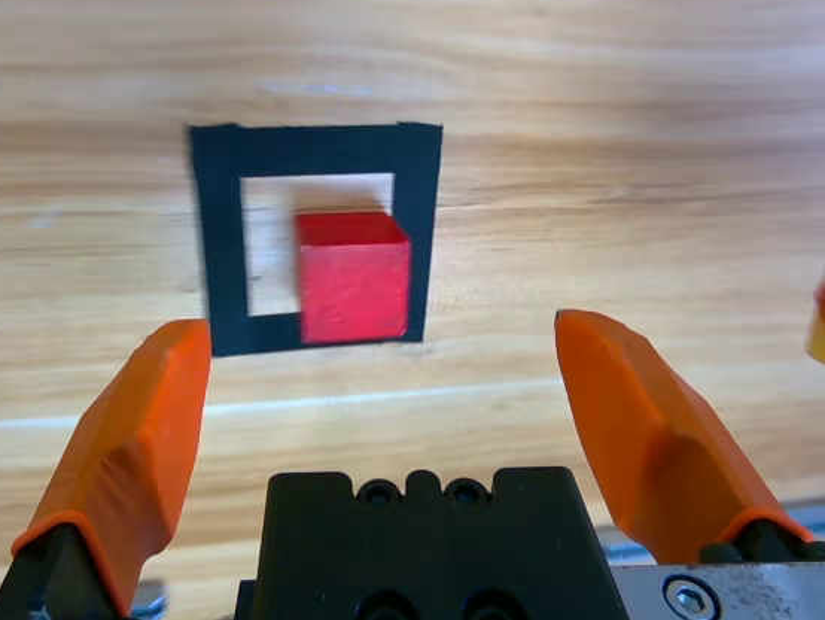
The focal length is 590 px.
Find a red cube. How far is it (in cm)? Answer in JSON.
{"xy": [353, 254], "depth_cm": 20.7}
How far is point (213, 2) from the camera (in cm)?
20.8
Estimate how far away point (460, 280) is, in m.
0.273
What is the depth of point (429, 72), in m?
0.231
